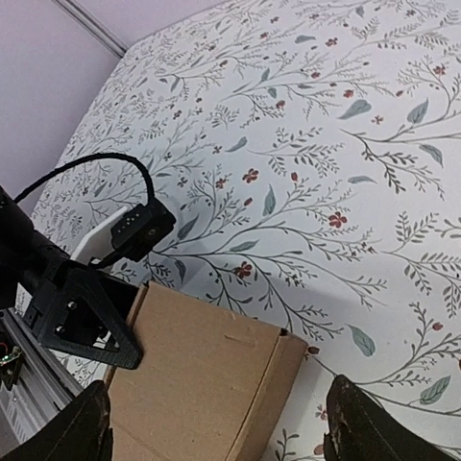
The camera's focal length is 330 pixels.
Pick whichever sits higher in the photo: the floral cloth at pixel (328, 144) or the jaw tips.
The floral cloth at pixel (328, 144)
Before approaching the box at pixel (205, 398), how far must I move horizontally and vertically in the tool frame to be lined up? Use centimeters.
Left: 0.6 centimetres, then down: 7.4 centimetres
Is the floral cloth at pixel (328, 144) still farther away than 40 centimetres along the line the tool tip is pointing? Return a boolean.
False
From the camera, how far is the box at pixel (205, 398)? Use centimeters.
17.3 centimetres
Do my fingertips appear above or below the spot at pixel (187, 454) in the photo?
Above
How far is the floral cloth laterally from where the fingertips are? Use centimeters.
Right: 10.4 centimetres
